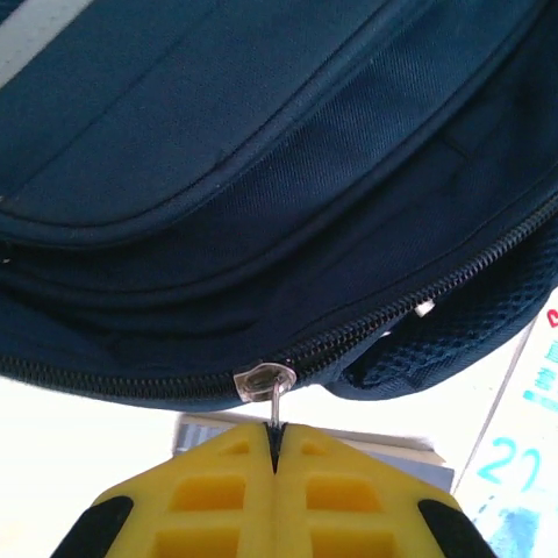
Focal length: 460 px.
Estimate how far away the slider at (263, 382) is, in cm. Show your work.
Actual size ≈ 1.5 cm
Opposite edges: (239, 393), (292, 370)
Size in the image = √((292 - 239)² + (393 - 370)²) = 58 px
Depth = focal length × actual size / size in the image = 460 × 1.5 / 58 = 11.9 cm
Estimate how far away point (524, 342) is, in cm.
23.5
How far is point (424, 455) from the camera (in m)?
0.226
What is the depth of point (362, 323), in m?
0.121
